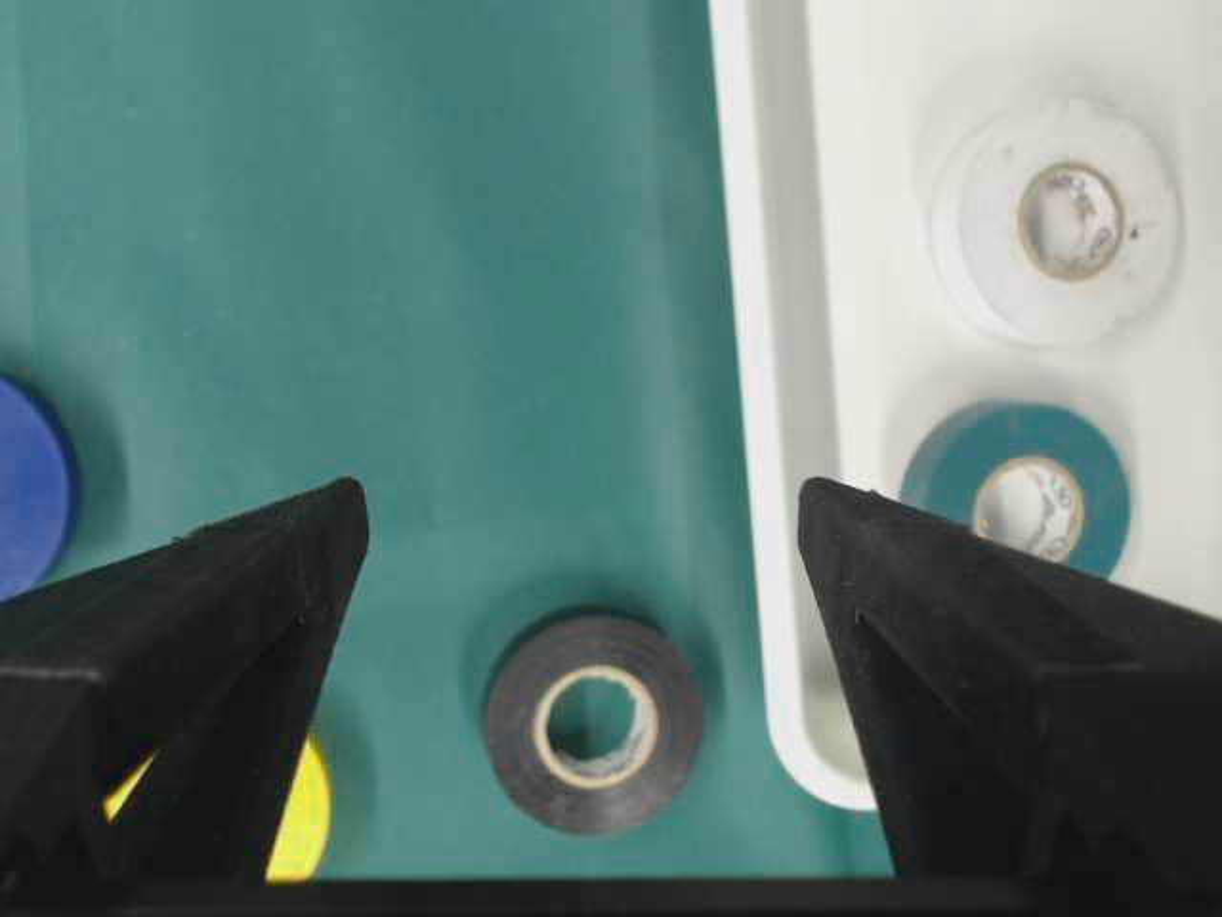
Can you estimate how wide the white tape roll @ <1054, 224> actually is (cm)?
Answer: 7.7 cm.
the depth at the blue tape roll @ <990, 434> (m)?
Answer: 0.382 m.
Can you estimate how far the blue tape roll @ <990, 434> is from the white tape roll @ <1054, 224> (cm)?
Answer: 7.4 cm.
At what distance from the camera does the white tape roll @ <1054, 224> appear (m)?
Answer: 0.397 m.
